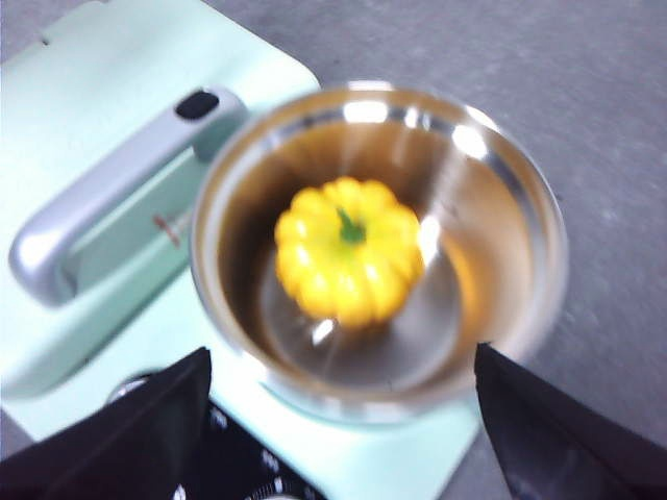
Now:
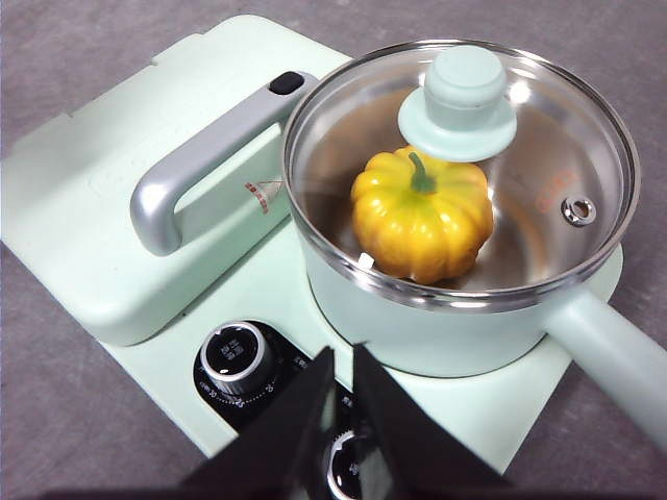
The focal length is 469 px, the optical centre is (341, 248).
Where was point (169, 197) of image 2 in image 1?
[55, 250]
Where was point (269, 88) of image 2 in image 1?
[176, 110]
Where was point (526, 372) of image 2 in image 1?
[446, 424]
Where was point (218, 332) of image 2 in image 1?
[123, 397]
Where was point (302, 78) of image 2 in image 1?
[217, 98]
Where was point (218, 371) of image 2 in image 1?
hidden
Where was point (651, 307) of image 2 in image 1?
[571, 331]
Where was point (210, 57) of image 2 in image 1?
[112, 37]
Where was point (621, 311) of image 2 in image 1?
hidden
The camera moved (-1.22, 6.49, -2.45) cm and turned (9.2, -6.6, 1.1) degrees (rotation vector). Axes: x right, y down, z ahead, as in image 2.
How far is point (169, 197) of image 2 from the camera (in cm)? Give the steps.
In image 1: (55, 250)
Lens distortion: small
With the camera's turn undone = (55, 250) rotated by (-9.2, 6.6, -1.1) degrees = (122, 328)
Disparity in y = 328 - 197 = 131 px
Pixels from centre = 328 - 248 = 80 px
Depth = (focal length · move down - pixels from centre · move ahead) / disparity = (469 · 6.49 - 80 · (-2.45)) / 131 = (3043.81 - (-196)) / 131 = 3239.81 / 131 = 24.7 cm
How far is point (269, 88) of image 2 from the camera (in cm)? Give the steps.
In image 1: (176, 110)
Lens distortion: small
With the camera's turn undone = (176, 110) rotated by (-9.2, 6.6, -1.1) degrees = (237, 194)
Disparity in y = 194 - 88 = 106 px
Pixels from centre = 194 - 248 = -54 px
Depth = (focal length · move down - pixels from centre · move ahead) / disparity = (469 · 6.49 - (-54) · (-2.45)) / 106 = (3043.81 - 132.3) / 106 = 2911.51 / 106 = 27.5 cm
